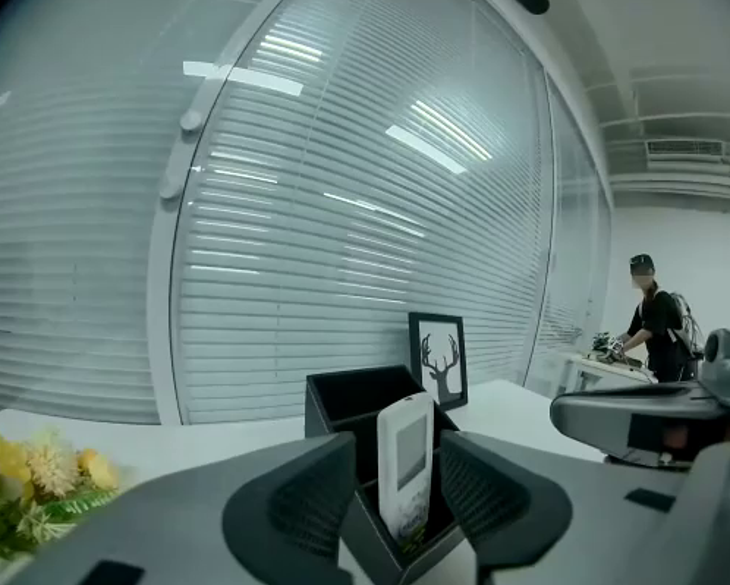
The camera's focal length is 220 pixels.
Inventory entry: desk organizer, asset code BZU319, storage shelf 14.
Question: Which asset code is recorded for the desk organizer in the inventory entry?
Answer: BZU319

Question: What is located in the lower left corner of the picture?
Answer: It is a bunch of yellow and cream flowers with green leaves.

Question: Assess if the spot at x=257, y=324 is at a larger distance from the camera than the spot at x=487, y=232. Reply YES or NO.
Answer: NO

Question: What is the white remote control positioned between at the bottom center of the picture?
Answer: The white remote control is between the two dark jaws of the gripper.

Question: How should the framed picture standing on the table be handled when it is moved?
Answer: Gently, holding the frame's edges

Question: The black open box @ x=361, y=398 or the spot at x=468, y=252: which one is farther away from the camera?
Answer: The spot at x=468, y=252 is further away.

